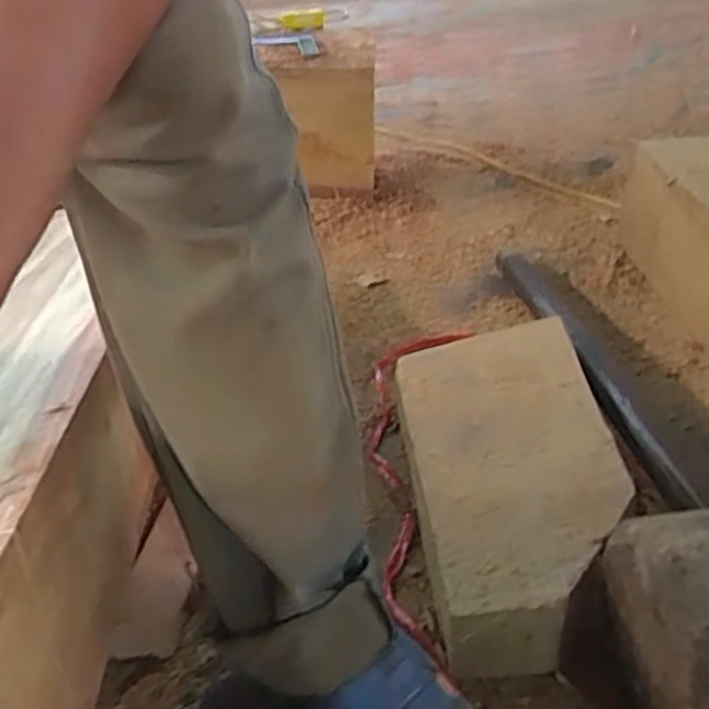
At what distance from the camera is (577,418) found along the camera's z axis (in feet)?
2.332

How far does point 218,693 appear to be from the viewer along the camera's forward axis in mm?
598

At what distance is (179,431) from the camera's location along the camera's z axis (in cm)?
46.9

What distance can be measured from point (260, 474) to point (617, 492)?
319mm

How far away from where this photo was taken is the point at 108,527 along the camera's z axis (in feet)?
1.831

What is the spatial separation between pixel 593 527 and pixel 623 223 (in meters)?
0.683

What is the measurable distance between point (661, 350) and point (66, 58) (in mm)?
851

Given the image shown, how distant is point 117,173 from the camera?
0.385 m

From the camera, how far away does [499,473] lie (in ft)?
2.123

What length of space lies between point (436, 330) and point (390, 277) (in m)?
0.171

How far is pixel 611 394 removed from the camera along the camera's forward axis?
2.439 feet

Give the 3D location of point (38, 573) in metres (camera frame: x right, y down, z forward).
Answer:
(-0.177, 0.123, 0.423)

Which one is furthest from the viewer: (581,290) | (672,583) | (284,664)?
(581,290)

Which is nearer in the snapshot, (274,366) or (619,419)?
(274,366)

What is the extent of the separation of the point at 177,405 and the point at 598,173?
1.175 m

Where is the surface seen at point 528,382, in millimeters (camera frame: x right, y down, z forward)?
(178, 29, 770)

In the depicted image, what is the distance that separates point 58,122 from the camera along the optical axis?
0.944 ft

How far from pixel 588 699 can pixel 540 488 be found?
0.162m

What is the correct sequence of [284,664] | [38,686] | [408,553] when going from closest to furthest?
1. [38,686]
2. [284,664]
3. [408,553]

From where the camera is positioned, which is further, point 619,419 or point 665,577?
point 619,419

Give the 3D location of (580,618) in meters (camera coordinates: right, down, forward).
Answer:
(0.176, 0.205, 0.587)

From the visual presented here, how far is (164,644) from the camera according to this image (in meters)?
0.666

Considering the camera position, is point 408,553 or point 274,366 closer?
point 274,366
